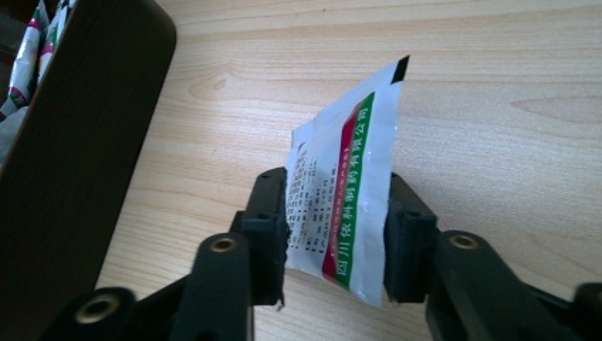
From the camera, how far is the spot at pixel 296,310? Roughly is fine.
139 millimeters

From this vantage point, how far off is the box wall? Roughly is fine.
160 millimeters

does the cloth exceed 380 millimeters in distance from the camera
I can't find the cloth in this picture.

